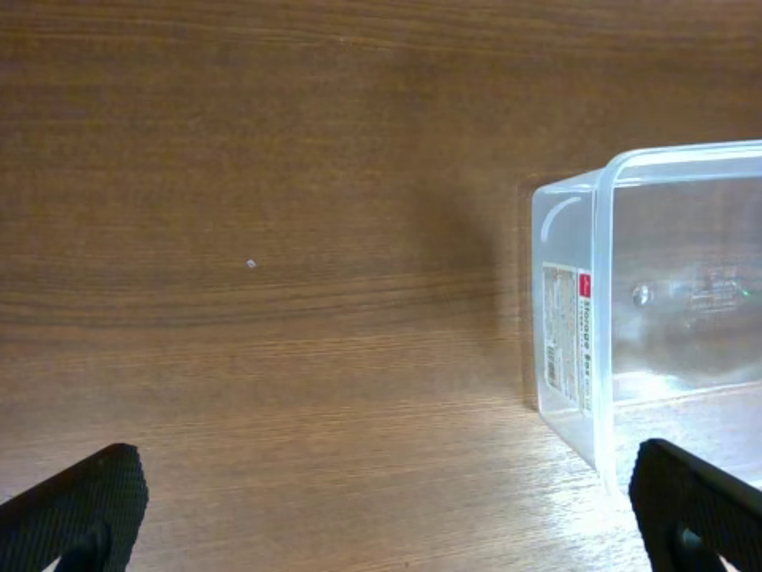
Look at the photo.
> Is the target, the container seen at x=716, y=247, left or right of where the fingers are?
right
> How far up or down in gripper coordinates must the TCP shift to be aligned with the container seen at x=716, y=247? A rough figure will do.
down: 3 in
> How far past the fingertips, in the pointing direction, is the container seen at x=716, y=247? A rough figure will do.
roughly 11 in
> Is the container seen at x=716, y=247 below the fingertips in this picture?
no
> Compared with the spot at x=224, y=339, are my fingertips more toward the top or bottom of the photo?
bottom
